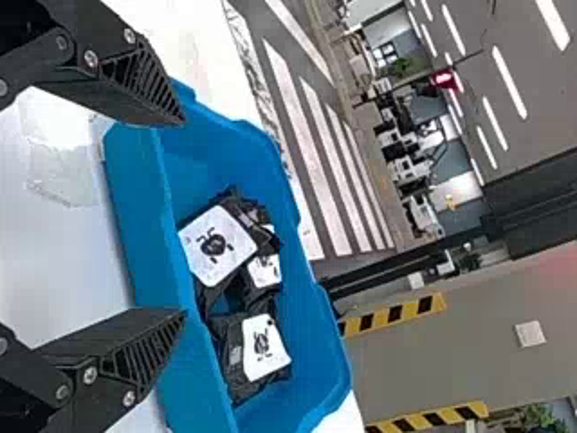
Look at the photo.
Give the depth of point (181,280) relative to the camera. Report lengths in m. -> Approximately 0.27 metres.
Which is the more distant of the bin at (137,208) and point (334,116)? -> Point (334,116) is further.
